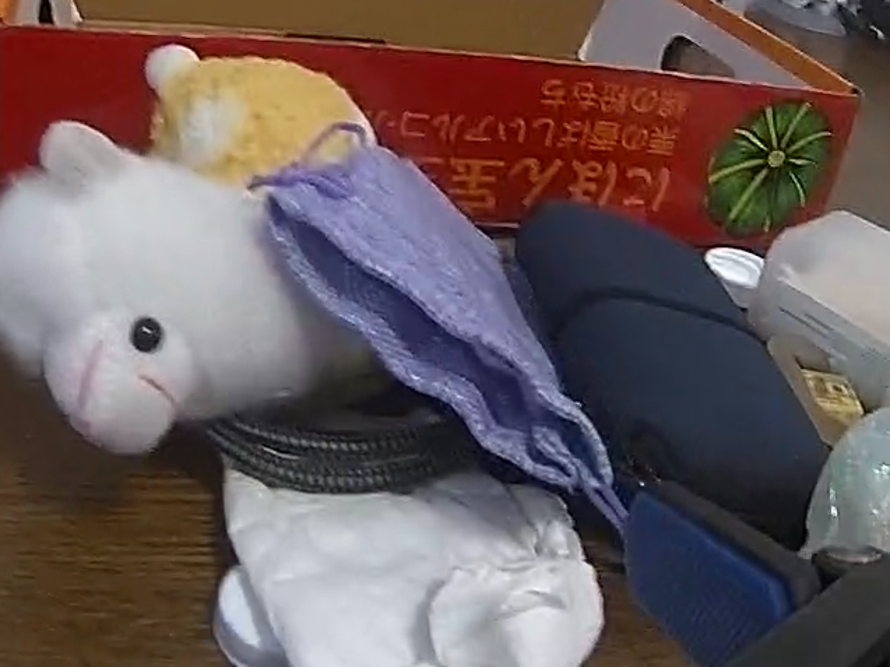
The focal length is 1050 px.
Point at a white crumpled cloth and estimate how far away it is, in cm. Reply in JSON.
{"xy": [417, 617], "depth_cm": 18.7}
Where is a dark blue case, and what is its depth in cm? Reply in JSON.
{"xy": [665, 336], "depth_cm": 25.6}
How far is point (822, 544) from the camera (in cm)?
19.0
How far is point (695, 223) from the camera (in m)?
0.38
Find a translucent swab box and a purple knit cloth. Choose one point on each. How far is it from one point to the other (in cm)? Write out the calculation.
Translucent swab box: at (889, 309), depth: about 28.5 cm
Purple knit cloth: at (417, 309), depth: about 20.7 cm
Offset in the image plane: about 15.9 cm
Depth offset = 28.5 - 20.7 = 7.8 cm
Straight-line distance = sqrt(offset in the image plane^2 + depth offset^2) = sqrt(15.9^2 + 7.8^2) = 17.7 cm
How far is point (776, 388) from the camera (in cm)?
25.1
